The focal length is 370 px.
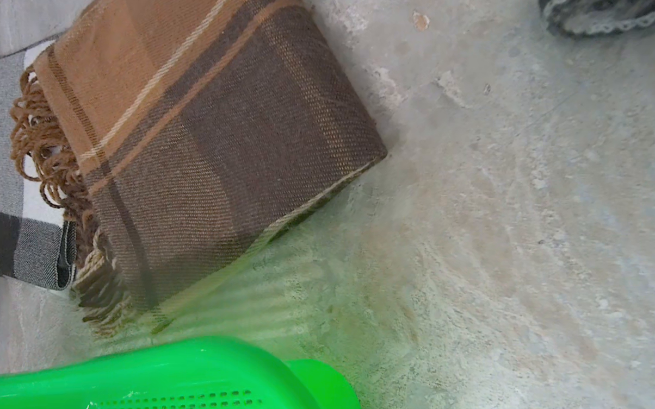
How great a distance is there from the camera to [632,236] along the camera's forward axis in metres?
0.161

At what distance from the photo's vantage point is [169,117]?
0.901 ft

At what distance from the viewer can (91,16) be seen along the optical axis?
1.088 ft

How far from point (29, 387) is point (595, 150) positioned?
1.100ft

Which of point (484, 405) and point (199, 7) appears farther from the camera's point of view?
point (199, 7)

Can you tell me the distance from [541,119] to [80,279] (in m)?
0.411

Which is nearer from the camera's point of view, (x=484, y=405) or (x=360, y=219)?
(x=484, y=405)

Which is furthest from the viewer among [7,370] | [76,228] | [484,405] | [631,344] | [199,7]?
[7,370]

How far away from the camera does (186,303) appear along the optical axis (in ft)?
0.884

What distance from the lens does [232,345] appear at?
155 mm

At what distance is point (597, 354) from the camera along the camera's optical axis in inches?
6.50

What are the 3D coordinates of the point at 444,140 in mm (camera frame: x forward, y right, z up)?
(205, 65, 33)

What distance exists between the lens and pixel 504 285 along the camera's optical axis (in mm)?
186

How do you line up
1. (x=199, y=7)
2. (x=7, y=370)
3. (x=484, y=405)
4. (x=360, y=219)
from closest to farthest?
(x=484, y=405) < (x=360, y=219) < (x=199, y=7) < (x=7, y=370)

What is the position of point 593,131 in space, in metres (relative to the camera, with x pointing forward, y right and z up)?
(0.171, 0.125, 0.032)

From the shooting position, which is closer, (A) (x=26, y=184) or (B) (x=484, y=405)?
(B) (x=484, y=405)

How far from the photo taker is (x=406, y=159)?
8.48 inches

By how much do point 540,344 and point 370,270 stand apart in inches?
3.74

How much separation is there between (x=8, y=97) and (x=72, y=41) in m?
0.161

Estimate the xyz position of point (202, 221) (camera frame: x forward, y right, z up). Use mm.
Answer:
(260, -88, -12)

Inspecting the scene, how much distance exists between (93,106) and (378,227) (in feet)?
0.880

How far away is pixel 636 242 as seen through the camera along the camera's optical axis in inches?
6.33

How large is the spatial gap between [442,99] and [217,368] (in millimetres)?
171
